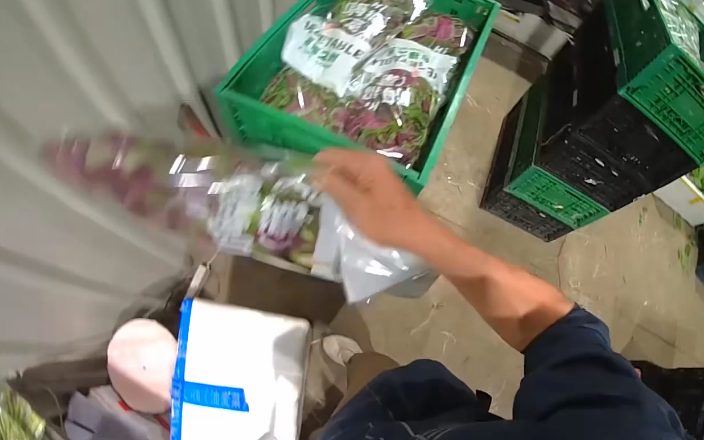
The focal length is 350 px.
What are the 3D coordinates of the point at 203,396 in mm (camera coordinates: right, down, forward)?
(-350, 396, 686)

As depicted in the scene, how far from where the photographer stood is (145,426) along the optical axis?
0.751 metres

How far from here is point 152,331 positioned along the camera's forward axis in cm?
87.0

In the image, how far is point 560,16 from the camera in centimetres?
178.6

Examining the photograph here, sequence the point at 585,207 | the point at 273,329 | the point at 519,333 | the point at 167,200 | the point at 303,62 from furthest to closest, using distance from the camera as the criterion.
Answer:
1. the point at 585,207
2. the point at 273,329
3. the point at 303,62
4. the point at 519,333
5. the point at 167,200

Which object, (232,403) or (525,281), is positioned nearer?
(525,281)

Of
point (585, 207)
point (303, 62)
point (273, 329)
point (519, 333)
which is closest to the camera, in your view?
point (519, 333)

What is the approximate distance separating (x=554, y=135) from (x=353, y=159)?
38.26 inches

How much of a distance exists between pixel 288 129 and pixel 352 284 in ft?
1.174

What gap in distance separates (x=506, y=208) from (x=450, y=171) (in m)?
0.315

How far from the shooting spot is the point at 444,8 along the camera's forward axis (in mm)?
795

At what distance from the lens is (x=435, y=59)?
740 millimetres

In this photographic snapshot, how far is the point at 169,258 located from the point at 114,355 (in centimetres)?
58.8

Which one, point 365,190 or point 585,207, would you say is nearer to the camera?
point 365,190

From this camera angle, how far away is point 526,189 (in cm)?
125.9

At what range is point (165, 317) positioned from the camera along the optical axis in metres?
1.171

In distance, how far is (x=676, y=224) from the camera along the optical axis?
1.711m

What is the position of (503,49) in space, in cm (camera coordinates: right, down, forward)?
(93.0, -109.6, 189.7)

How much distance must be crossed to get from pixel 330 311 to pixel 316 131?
97.5cm

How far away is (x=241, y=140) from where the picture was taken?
0.689 metres

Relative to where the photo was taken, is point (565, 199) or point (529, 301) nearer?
point (529, 301)

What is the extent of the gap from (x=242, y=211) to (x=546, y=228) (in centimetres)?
150.8

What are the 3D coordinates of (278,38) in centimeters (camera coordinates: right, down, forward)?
(-15.2, -36.7, 63.6)
